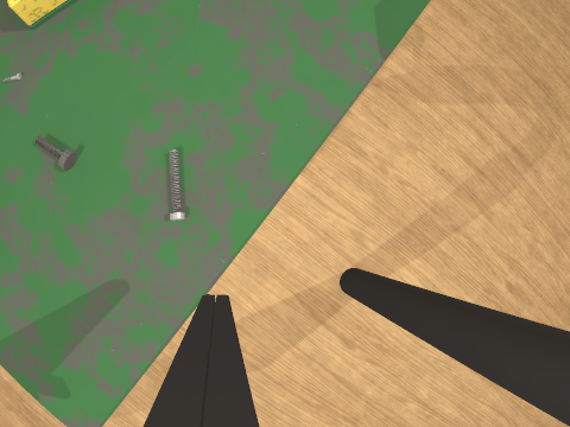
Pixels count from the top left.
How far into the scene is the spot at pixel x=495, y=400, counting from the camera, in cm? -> Maybe 120.1 centimeters.
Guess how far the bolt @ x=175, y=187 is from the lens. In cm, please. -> About 21.9 centimeters.
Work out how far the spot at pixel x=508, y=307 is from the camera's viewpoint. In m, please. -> 1.222 meters or so.
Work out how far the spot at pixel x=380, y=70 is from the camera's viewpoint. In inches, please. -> Roughly 48.0 inches from the viewpoint.
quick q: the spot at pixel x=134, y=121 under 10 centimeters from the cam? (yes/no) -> No
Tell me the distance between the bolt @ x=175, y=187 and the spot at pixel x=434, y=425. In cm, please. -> About 139.7 centimeters.
